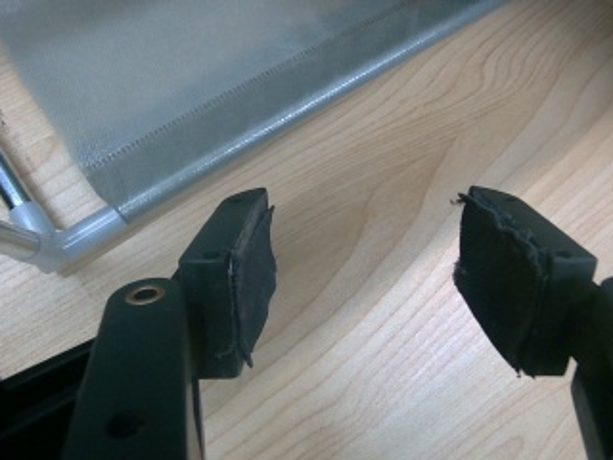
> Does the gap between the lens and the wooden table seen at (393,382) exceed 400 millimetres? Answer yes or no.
no
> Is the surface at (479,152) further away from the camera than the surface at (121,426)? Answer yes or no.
yes
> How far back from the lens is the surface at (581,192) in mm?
around 209 millimetres
